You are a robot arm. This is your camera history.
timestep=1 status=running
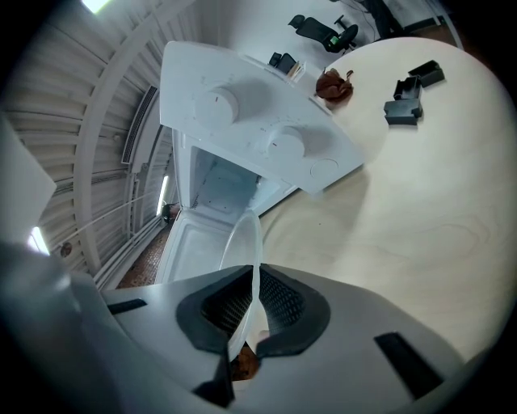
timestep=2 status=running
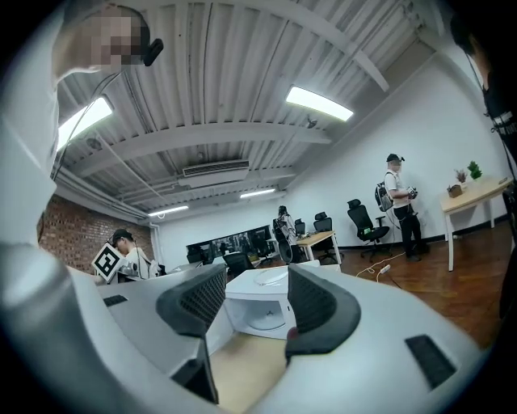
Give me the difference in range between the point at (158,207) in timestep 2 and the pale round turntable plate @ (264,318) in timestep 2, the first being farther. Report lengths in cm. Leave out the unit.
309.3

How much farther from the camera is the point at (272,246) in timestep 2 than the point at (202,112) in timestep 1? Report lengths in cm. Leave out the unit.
453.2

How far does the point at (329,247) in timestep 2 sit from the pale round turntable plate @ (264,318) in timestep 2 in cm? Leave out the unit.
260.9

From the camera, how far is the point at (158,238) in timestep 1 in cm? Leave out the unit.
333.4

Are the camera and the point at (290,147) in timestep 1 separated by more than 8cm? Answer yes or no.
Yes.

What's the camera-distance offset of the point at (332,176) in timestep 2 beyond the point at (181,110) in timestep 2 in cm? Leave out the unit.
148.0

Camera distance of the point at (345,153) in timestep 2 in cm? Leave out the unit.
231.1

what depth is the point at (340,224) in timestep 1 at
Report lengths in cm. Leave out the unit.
14.6

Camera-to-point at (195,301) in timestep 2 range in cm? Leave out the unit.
6.3

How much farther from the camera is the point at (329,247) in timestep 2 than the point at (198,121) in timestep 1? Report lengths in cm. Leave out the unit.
237.2

